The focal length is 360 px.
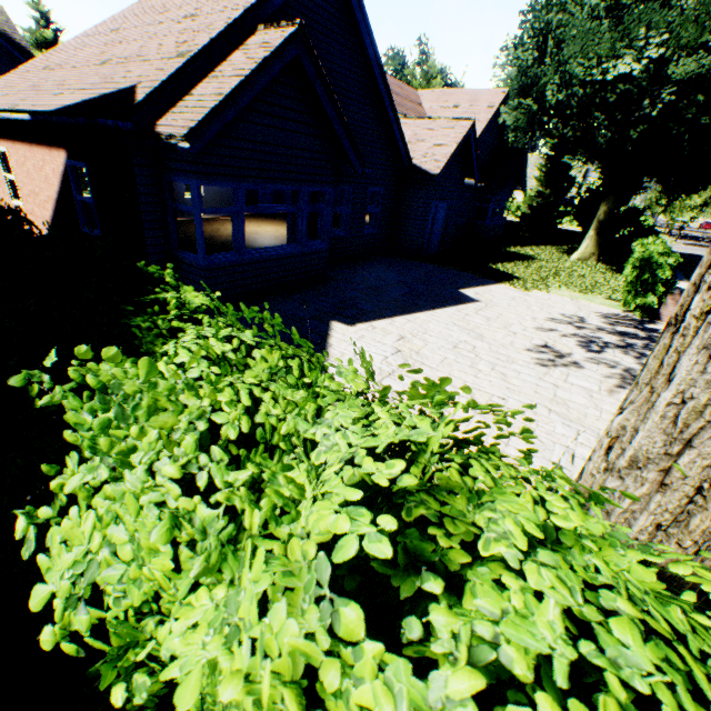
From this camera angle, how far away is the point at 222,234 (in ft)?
50.4

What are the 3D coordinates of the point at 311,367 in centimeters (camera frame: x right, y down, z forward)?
(-25, 7, 205)

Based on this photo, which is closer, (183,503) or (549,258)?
(183,503)

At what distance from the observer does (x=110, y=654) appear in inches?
37.9

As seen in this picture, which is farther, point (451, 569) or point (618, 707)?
point (451, 569)

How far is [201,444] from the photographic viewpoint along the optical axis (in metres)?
1.23

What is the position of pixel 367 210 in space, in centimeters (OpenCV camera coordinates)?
(44, -543, 1330)

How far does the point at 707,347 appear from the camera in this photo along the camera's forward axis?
3.31 ft

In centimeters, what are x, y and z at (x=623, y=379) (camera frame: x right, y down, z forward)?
(525, 47, 695)

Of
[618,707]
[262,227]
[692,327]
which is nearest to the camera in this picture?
[618,707]

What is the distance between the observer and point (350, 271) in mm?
12125

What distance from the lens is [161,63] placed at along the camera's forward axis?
6.81 m

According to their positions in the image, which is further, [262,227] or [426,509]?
[262,227]

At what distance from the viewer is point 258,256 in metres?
8.47

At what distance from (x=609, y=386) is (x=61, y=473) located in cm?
788

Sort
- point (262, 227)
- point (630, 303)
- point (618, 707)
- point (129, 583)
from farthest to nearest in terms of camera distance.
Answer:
point (262, 227), point (630, 303), point (129, 583), point (618, 707)

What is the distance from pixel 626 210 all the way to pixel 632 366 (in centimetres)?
2329

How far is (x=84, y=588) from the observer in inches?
37.2

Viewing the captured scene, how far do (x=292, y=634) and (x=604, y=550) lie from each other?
3.40 feet

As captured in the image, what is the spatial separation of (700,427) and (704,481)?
0.55 feet

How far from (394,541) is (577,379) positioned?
5295mm

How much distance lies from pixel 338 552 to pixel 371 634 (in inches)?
10.6

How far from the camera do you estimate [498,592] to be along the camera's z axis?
960mm
